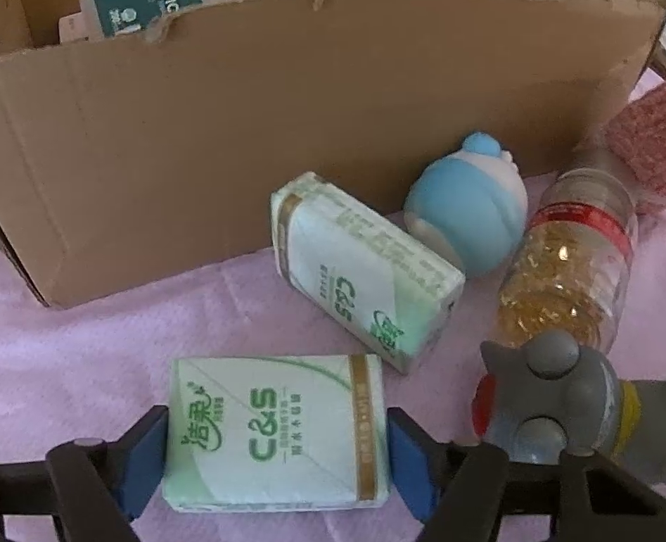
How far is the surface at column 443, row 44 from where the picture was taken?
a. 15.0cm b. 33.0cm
a.
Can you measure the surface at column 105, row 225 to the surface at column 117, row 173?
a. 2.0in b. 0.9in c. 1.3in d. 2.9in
b.
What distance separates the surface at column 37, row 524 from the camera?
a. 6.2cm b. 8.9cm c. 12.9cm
c.
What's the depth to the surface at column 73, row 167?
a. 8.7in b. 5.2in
b.
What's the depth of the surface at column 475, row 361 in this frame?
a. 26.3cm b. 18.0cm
b.
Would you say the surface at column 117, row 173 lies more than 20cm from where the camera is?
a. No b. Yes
a.
